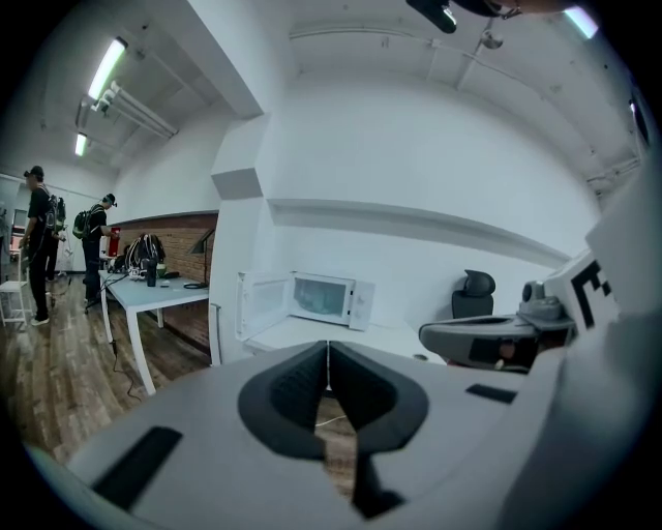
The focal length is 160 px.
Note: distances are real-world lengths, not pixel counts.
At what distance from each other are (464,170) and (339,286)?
1.228 meters

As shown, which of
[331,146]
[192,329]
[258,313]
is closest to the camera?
[258,313]

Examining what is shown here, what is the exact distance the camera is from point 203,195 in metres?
1.145

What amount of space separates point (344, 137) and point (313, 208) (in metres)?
0.579

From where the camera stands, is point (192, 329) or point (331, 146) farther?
point (192, 329)

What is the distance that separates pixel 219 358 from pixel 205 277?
2.278ft

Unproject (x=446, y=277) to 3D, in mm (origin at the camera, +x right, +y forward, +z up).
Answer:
(841, 982, -98)

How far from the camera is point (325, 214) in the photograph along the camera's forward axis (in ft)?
3.632

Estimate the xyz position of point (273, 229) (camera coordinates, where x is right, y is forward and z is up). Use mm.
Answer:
(-439, 1140, 271)

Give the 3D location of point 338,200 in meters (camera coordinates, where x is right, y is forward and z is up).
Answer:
(0.050, 0.937, 0.405)

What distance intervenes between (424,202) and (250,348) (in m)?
1.211

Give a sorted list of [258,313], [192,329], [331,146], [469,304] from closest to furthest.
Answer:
[258,313], [469,304], [331,146], [192,329]

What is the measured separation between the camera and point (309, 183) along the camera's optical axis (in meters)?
0.961

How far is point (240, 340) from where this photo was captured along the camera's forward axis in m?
0.476

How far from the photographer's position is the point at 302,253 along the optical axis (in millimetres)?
1117

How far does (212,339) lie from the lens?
993mm

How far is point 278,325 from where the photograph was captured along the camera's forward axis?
2.251 ft

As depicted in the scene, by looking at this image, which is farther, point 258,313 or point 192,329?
point 192,329

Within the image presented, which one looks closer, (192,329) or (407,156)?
(407,156)

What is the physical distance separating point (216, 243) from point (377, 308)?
1273 millimetres

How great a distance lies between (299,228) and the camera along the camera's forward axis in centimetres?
112.7

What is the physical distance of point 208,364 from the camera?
1.131m

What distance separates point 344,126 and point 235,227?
109.8cm
